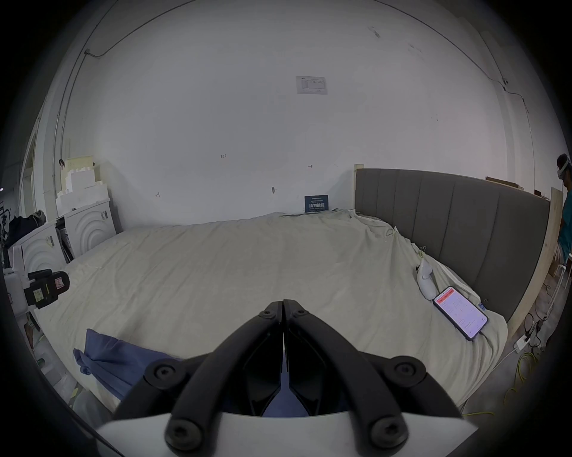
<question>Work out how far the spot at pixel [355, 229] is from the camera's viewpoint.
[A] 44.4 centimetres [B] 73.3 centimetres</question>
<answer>B</answer>
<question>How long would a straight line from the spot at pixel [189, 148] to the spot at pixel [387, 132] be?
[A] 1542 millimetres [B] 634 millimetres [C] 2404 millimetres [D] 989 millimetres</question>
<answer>A</answer>
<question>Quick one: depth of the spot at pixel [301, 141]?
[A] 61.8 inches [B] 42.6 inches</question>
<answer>B</answer>
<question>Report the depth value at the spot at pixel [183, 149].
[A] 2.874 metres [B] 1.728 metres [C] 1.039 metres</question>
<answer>C</answer>
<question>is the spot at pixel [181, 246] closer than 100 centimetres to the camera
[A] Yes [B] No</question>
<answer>A</answer>
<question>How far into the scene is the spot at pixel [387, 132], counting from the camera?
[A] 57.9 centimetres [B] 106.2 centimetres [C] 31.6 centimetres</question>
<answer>B</answer>
